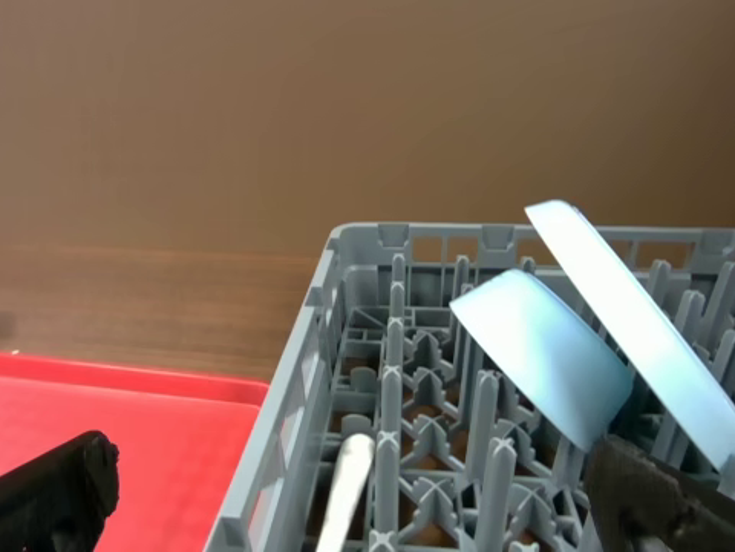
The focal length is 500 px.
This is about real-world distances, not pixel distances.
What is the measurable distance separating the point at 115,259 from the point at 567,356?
1.920 ft

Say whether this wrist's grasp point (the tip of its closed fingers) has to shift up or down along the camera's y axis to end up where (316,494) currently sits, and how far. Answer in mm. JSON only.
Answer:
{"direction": "down", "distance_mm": 97}

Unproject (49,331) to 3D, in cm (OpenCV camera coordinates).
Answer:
(-31.8, 5.6, 48.4)

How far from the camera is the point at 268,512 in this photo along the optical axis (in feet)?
0.723

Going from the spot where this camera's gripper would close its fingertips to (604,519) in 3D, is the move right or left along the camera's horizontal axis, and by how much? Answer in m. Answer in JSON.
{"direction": "right", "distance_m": 0.046}

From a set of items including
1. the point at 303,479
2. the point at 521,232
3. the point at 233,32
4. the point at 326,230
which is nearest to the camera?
the point at 303,479

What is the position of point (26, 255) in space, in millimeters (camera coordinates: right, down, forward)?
(-467, -28, 660)

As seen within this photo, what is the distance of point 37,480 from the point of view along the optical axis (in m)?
0.071

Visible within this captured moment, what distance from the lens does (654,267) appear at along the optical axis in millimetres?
411

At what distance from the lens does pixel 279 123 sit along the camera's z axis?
22.65 inches

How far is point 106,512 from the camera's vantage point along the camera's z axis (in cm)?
9.1

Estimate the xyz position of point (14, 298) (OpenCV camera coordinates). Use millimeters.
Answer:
(-403, 25, 550)

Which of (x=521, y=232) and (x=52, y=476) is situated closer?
(x=52, y=476)

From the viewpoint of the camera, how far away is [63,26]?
560mm

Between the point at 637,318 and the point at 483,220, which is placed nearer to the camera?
the point at 637,318

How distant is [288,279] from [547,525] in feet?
1.280

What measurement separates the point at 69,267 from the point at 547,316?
1.953 feet

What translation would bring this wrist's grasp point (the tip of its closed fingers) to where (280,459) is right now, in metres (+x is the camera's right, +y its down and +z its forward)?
(-0.038, 0.053, 0.142)

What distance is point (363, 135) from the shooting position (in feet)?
1.865

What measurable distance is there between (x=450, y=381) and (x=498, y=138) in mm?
293

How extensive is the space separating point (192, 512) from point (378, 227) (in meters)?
0.276

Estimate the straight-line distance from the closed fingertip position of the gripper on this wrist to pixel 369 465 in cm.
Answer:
21.6

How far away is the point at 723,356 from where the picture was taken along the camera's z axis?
0.312 m

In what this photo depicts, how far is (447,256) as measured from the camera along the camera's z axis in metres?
0.471

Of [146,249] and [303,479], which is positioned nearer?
[303,479]

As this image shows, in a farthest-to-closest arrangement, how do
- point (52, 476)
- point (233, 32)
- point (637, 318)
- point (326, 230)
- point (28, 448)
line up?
point (326, 230) → point (233, 32) → point (28, 448) → point (637, 318) → point (52, 476)

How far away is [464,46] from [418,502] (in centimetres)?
43.8
